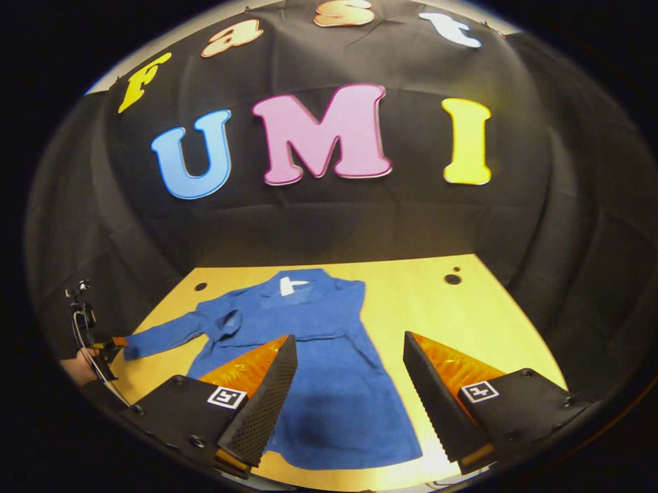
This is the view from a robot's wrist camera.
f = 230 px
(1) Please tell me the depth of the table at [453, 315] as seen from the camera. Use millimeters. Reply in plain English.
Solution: Depth: 426 millimeters.
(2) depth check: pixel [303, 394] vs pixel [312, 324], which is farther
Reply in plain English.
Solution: Pixel [312, 324] is farther.
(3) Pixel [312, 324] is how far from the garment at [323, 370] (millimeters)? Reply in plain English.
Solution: Best guess: 139 millimeters.
